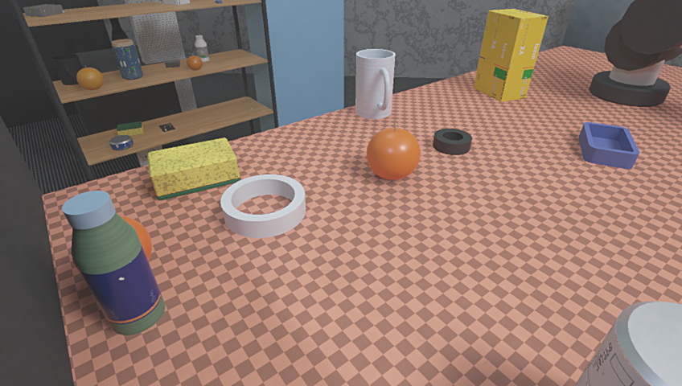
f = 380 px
please estimate depth for the mug at <374, 83>
In centimetres, please.
=> 66.9 cm
please estimate depth for the spot at <427, 288>
In centimetres, please.
=> 36.3 cm
please estimate depth for the sponge at <192, 168>
In centimetres, please.
=> 48.3 cm
please estimate depth for the spot at <108, 110>
In centimetres, please.
=> 192.3 cm
please estimate depth for the tray at <609, 141>
In centimetres, please.
=> 61.8 cm
please estimate depth for the spot at <111, 208>
In centimetres, please.
=> 27.7 cm
